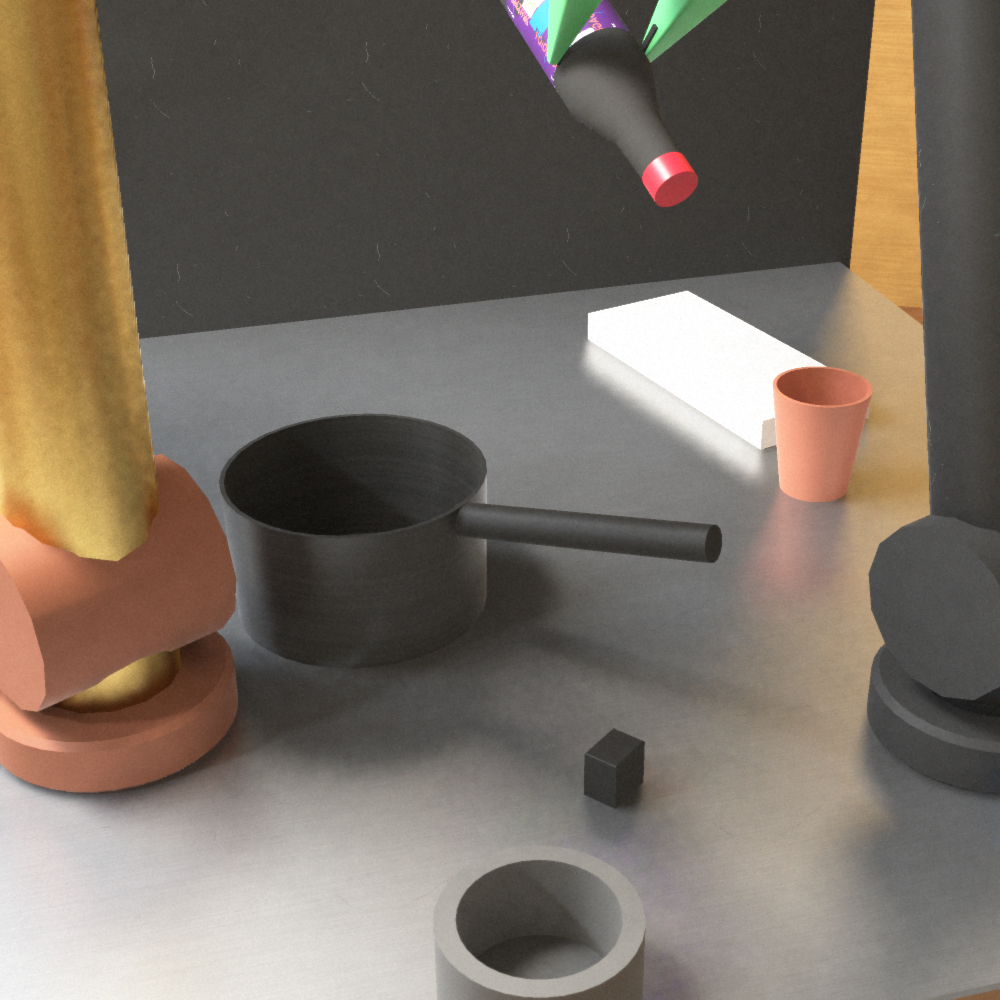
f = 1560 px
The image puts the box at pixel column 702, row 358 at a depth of one hundred thirty-one centimetres.
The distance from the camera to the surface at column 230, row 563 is eighty-seven centimetres.
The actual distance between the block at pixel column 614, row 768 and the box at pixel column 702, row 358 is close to fifty-six centimetres.
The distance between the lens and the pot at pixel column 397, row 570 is ninety-four centimetres.
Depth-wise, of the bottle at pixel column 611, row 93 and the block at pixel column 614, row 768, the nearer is the block.
